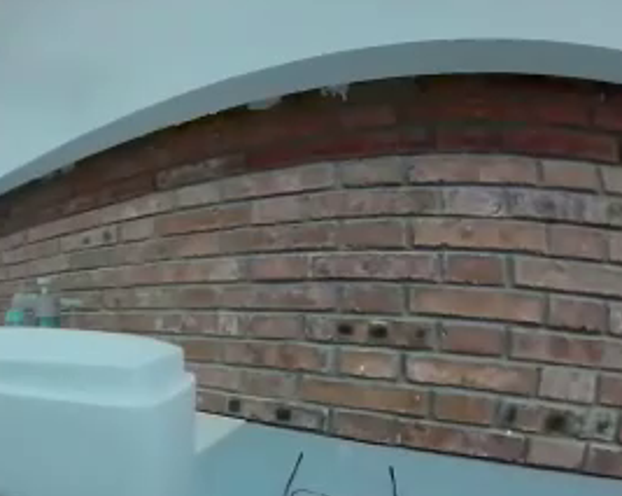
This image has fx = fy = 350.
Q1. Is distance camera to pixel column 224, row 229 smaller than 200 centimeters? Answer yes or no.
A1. yes

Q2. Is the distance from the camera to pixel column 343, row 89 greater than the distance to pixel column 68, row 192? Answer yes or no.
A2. no

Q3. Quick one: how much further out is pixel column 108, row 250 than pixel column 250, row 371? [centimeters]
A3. 13.9 centimeters

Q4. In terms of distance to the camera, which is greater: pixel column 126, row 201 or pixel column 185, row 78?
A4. pixel column 126, row 201

